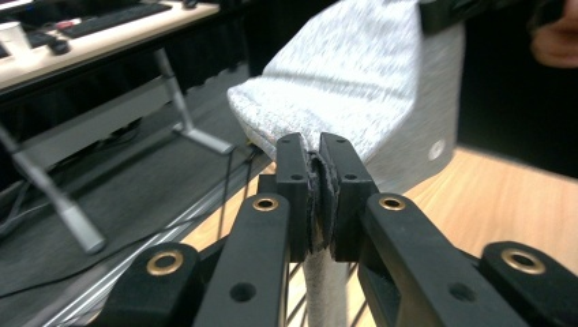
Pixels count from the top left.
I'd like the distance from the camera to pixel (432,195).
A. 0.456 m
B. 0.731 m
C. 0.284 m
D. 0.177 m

A. 0.456 m

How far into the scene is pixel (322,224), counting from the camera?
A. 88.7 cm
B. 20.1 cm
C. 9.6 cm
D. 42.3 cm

C. 9.6 cm

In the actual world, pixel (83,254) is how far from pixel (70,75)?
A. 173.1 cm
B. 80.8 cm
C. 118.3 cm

B. 80.8 cm

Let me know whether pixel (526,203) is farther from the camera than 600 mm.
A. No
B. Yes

A. No

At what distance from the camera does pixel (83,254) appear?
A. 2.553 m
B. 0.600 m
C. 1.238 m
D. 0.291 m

C. 1.238 m

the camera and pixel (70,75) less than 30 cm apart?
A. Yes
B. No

B. No

